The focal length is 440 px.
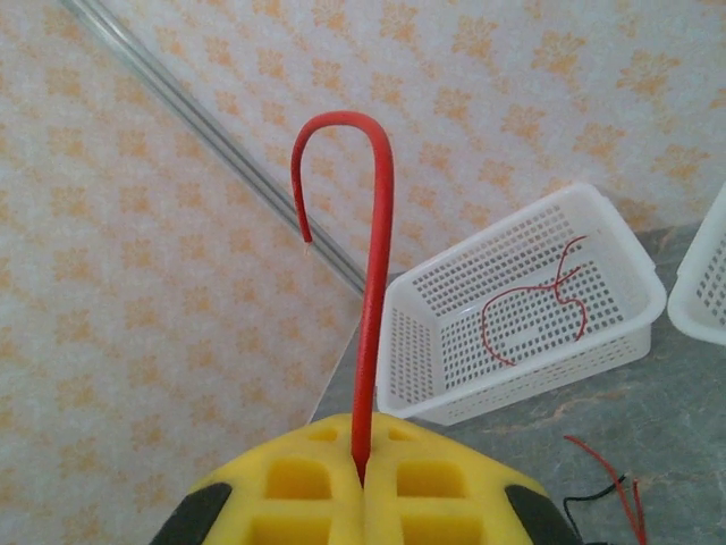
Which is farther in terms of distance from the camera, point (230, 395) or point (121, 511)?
point (230, 395)

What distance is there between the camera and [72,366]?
64.0cm

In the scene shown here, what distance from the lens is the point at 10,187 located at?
2.032ft

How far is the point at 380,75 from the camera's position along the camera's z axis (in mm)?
602

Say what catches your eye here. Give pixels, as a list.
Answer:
- red cable (372, 295)

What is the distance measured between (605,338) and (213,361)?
2.045ft

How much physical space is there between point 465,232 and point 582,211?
21.1cm

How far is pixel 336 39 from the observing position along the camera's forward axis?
0.59 m

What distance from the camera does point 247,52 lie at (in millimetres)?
664

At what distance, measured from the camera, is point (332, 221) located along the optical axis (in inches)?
36.07

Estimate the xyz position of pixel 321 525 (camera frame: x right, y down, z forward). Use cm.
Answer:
(-0.6, 3.3, 5.7)

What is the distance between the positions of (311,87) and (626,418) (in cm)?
59.8

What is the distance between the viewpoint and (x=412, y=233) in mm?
838

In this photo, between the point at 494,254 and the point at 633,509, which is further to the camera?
the point at 494,254

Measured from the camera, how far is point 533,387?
1.718ft

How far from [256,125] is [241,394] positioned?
1.592 feet

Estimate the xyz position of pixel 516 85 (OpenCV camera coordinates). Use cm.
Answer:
(18.1, -22.2, 53.5)

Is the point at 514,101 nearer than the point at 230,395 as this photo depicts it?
Yes
